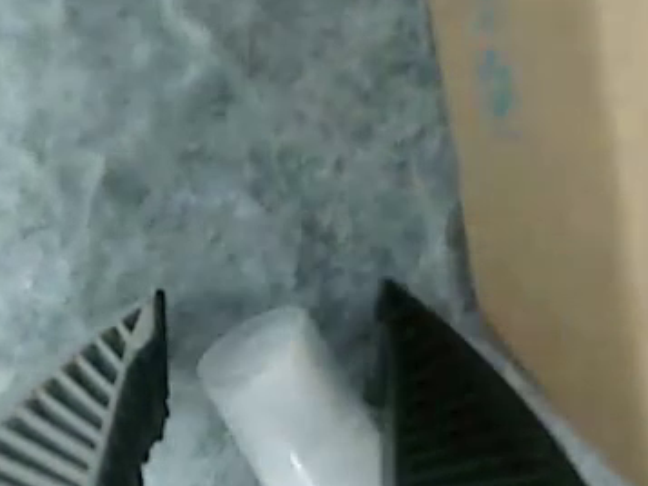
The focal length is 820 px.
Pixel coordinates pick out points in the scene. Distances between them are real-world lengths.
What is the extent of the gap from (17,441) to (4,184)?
4.0 centimetres

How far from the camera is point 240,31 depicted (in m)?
0.115

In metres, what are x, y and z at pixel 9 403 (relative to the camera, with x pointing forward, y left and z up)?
(0.098, 0.038, -0.020)

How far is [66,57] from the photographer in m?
0.113

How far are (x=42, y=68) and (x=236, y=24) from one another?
2.8 cm

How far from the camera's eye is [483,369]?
0.108 m

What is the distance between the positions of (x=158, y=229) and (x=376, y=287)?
3.4 centimetres

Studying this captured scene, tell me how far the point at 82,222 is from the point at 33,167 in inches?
0.41

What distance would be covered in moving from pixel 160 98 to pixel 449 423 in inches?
2.33

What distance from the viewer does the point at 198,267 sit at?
0.121 meters

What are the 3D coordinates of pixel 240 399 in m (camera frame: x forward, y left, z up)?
(0.114, 0.012, -0.022)

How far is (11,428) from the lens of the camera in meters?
0.095

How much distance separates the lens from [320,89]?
117 mm

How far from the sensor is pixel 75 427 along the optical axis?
0.320ft

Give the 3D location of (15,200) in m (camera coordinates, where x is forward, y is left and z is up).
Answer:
(0.117, 0.045, 0.006)

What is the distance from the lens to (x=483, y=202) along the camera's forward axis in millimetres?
112

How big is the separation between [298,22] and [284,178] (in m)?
0.022

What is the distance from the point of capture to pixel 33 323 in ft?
0.396
